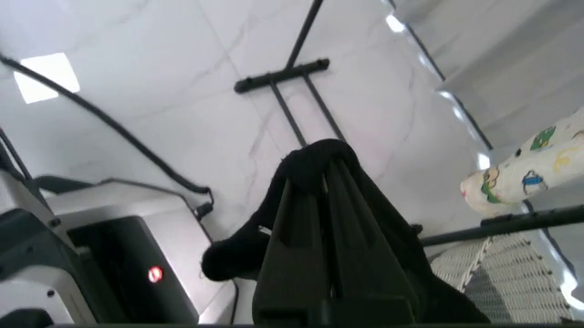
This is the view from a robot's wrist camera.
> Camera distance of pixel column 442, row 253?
28.0 inches
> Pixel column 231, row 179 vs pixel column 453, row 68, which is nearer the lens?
Pixel column 231, row 179
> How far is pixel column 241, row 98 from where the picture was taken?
41.2 inches
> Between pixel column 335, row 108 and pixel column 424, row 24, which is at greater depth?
Pixel column 424, row 24
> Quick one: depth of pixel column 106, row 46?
37.8 inches
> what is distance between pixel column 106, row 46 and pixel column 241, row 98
18.4 inches
